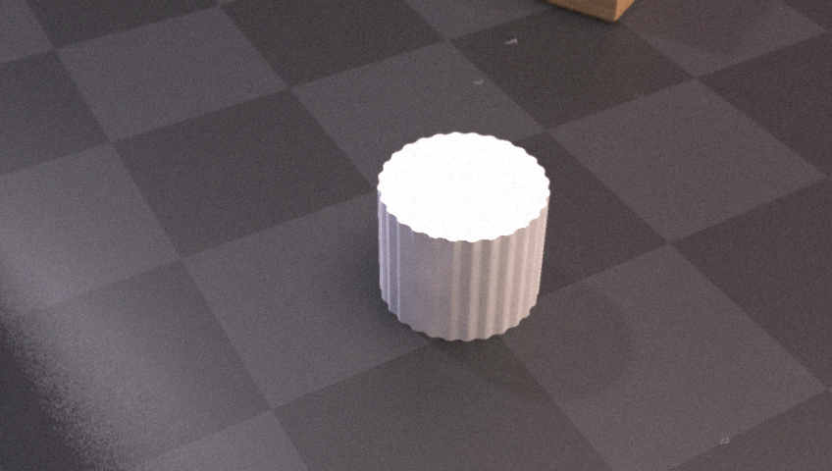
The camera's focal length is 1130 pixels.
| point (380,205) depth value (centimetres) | 22 |
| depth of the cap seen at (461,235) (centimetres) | 21 |
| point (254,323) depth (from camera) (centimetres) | 23 |
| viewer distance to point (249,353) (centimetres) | 22 |
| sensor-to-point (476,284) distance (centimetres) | 22 |
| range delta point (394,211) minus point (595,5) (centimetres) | -10 |
